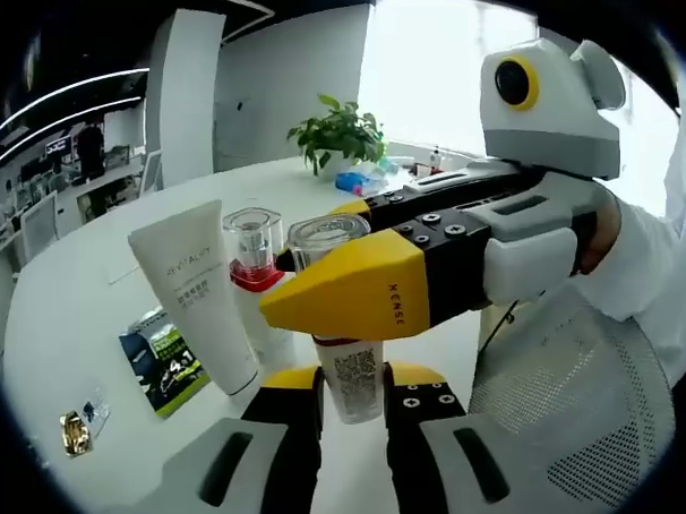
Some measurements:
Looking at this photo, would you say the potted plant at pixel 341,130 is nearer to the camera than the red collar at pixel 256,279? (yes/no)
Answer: No
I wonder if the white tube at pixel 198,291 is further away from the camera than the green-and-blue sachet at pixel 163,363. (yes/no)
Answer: No
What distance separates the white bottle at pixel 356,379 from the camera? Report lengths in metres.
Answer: About 0.097m.
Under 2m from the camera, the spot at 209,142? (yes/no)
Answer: No
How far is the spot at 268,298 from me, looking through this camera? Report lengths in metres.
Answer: It's about 0.067m away.
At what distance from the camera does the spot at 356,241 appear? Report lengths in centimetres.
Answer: 6.8cm.
